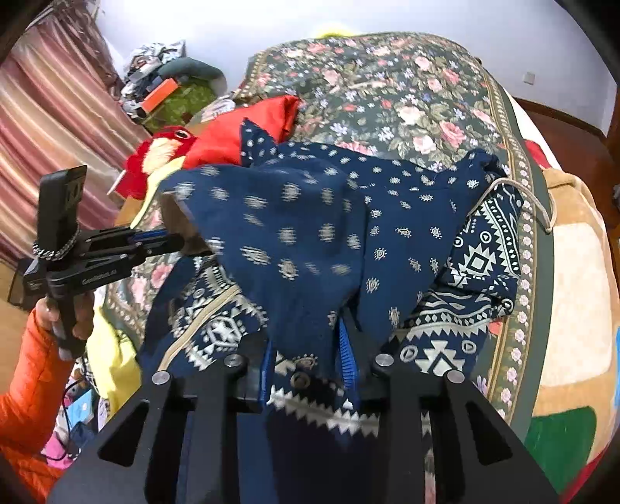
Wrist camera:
If I'm looking through this camera, how far away is the spot at (x=205, y=425)? Roughly is fine. Write numbers in words.
Forty-eight millimetres.
Quick one: the spot at (x=382, y=80) or the spot at (x=430, y=351), which is farther out from the camera?
The spot at (x=382, y=80).
What's the camera's distance to the spot at (x=103, y=196)? Roughly is fine. Write numbers in words.
One thousand two hundred fifty-six millimetres.
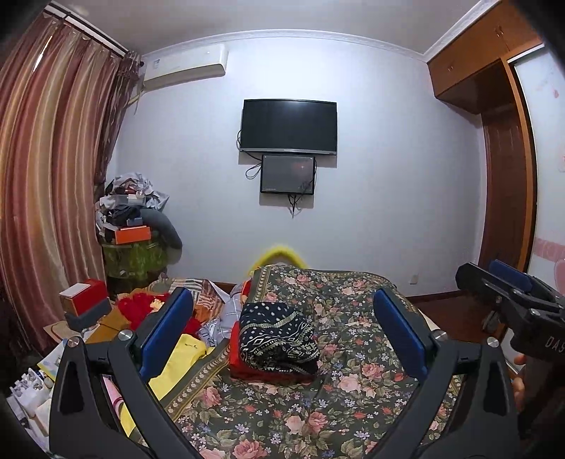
If I'm looking through this camera, how far away is the spot at (x=159, y=63)? Roughly is fine. Write numbers in words.
One thousand three hundred forty-three millimetres.
What's the camera's distance to the spot at (x=379, y=119)? Roughly is fine. Write numbers in words.
One thousand five hundred thirty-eight millimetres.
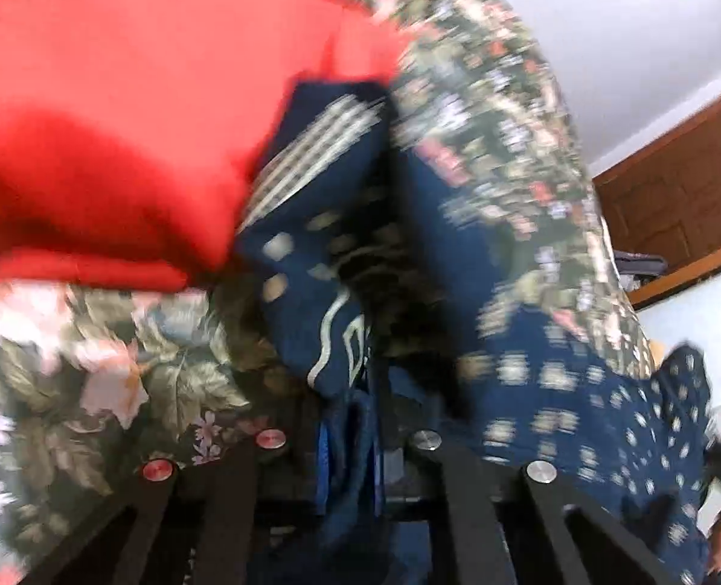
If I'm looking through this camera, how far away is the spot at (x=94, y=198)? Roughly is fine. Write numbers in words.
One hundred millimetres.
What's the camera's distance to the spot at (x=583, y=395)? Roughly is fine. Write numbers in words.
One hundred sixty-three millimetres.
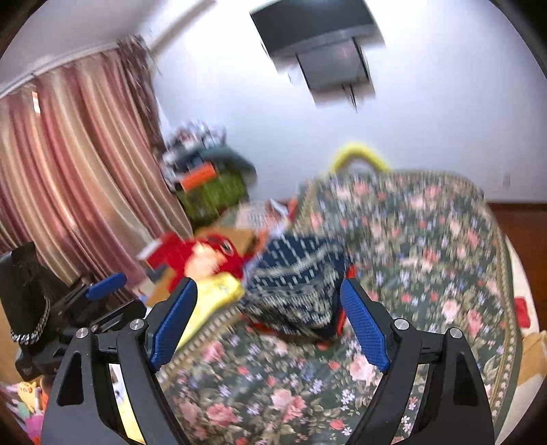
If I'm looking through this camera, how far away is the spot at (x=336, y=369)? Roughly is fine. Write numbers in words.
Two hundred ninety-one millimetres.
What's the camera's distance to the spot at (x=371, y=179)? Roughly is fine. Write numbers in words.
Six hundred eighty-four millimetres.
